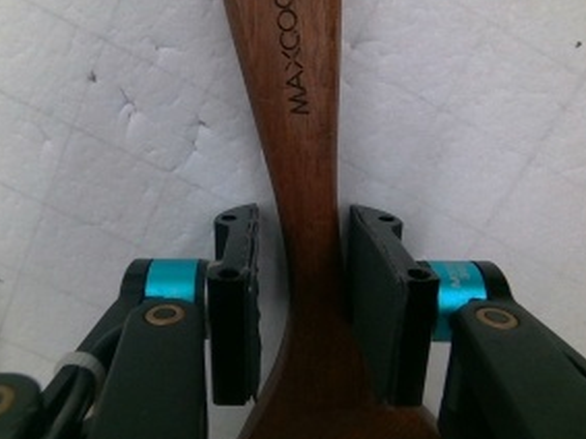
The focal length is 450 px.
Estimate depth: the surface at (475, 220).
=> roughly 10.8 centimetres
Does the surface at (121, 317) lie farther from the camera than the surface at (54, 135)? Answer yes or no.
=> no
how far away is the surface at (359, 245) from the camera in this shot
=> roughly 8.5 centimetres
Could you work out the distance between the surface at (100, 357) and the surface at (114, 156)?
=> roughly 5.0 centimetres
What is the distance between the surface at (475, 220) and the surface at (121, 317), measured point to point?
=> roughly 8.1 centimetres
Estimate, in the real 3D scene, the distance from the surface at (54, 135) to the surface at (359, 245).
=> roughly 6.9 centimetres
